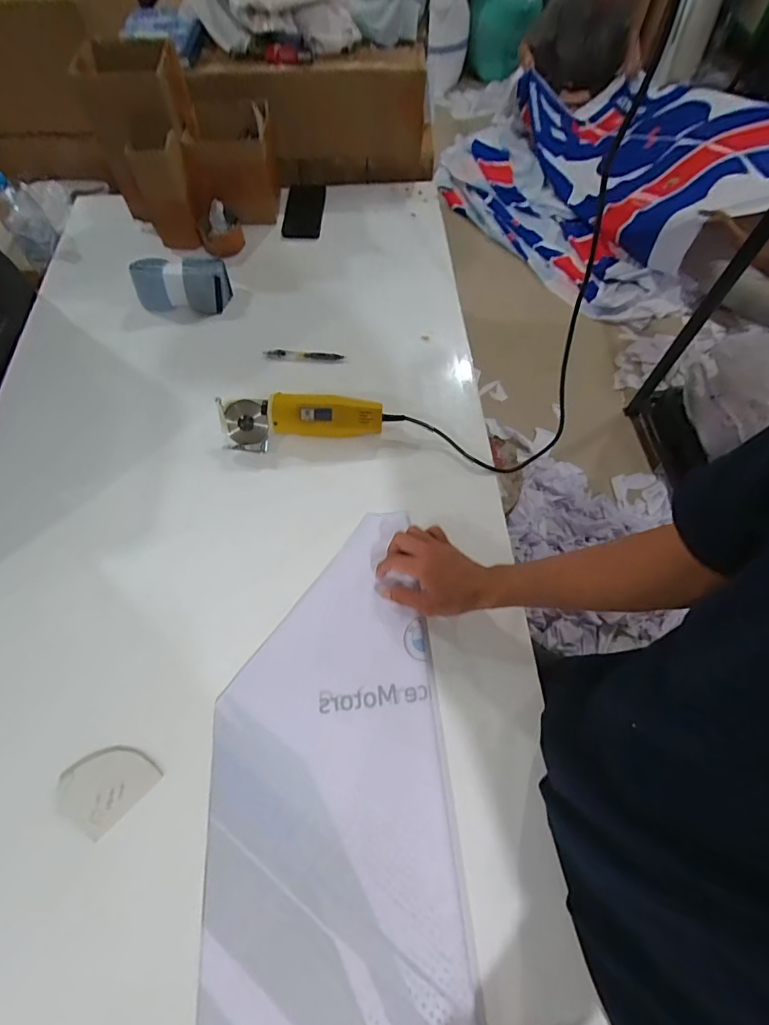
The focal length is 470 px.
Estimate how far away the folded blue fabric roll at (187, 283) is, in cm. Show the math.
Opposite edges: (134, 287), (231, 285)
Physical size across the view ≈ 17.6 cm
Size in the image = √((231 - 134)² + (287 - 285)²) = 97 px
Distance from the camera = focal length · physical size / size in the image = 470 · 17.6 / 97 = 85.3 cm
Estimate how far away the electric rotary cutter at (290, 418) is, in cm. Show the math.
Opposite edges: (221, 427), (381, 405)
Physical size across the view ≈ 24.8 cm
Size in the image = √((381 - 221)² + (427 - 405)²) = 162 px
Distance from the camera = focal length · physical size / size in the image = 470 · 24.8 / 162 = 72.0 cm
